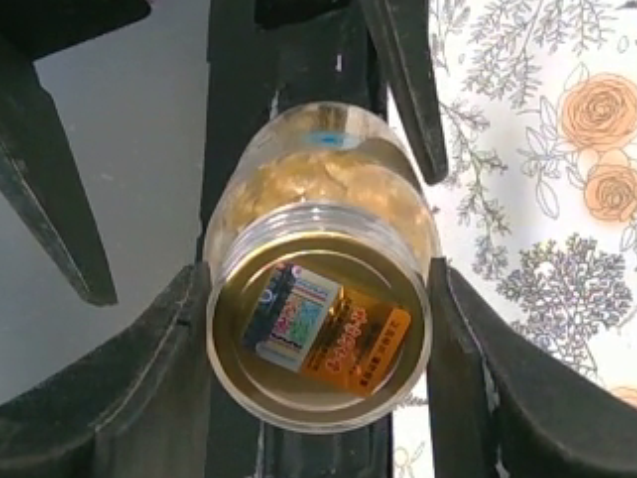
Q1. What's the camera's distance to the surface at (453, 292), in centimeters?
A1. about 13.1 cm

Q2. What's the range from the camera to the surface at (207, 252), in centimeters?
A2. about 16.0 cm

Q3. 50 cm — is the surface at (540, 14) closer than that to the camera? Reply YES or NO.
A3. YES

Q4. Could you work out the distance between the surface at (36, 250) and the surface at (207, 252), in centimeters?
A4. about 44.9 cm

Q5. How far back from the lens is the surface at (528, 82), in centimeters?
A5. about 38.8 cm

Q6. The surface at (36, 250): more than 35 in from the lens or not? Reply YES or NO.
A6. NO

